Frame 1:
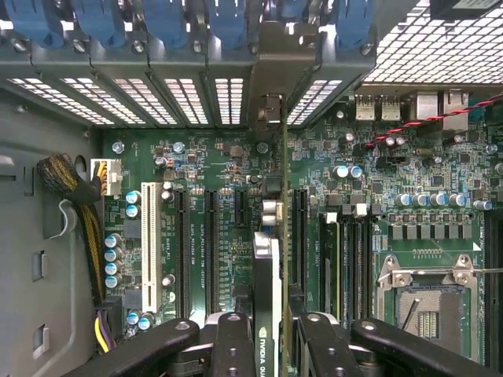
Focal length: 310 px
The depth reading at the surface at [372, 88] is 19.2 cm.
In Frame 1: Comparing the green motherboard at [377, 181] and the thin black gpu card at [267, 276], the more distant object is the green motherboard.
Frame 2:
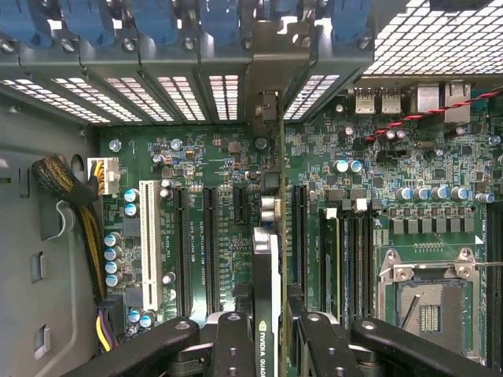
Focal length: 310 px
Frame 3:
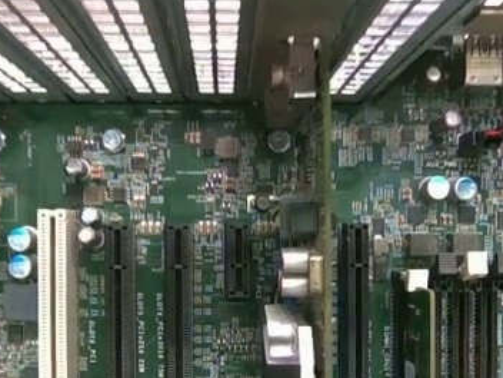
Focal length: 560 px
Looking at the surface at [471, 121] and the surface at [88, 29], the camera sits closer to the surface at [88, 29].
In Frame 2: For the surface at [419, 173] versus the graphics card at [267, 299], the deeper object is the surface at [419, 173].
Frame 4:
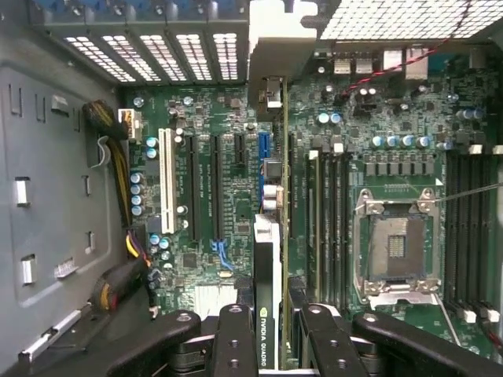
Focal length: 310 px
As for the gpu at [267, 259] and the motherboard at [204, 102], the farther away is the motherboard.
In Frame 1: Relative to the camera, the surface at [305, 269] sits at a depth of 21.9 cm.
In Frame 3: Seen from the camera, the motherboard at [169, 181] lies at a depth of 20.1 cm.
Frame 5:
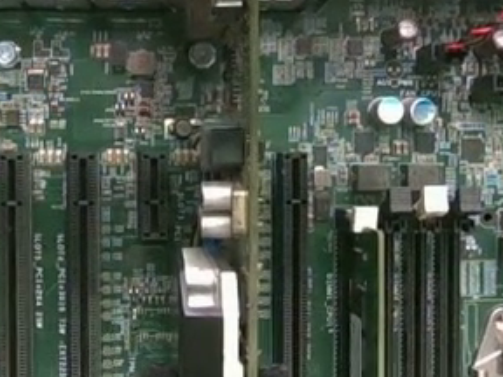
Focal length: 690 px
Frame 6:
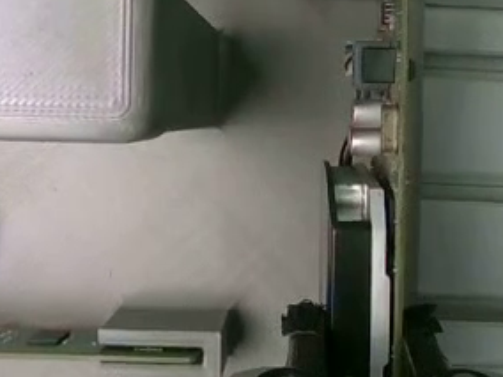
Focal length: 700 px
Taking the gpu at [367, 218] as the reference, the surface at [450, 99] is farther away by 7.9 cm.
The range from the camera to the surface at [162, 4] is 8.6 cm.
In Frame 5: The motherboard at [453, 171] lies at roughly 22.1 cm from the camera.
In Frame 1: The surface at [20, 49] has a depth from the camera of 10.6 cm.
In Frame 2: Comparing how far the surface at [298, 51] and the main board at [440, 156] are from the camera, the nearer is the surface at [298, 51].
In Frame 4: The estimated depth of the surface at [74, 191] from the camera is 19.3 cm.
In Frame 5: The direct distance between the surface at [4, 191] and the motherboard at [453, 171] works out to 13.7 cm.
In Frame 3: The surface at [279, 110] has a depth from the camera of 17.7 cm.
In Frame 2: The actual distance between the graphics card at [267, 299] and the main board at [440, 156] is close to 17.7 cm.
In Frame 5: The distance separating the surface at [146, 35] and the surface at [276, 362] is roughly 10.6 cm.
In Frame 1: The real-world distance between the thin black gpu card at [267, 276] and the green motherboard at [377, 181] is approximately 13.0 cm.
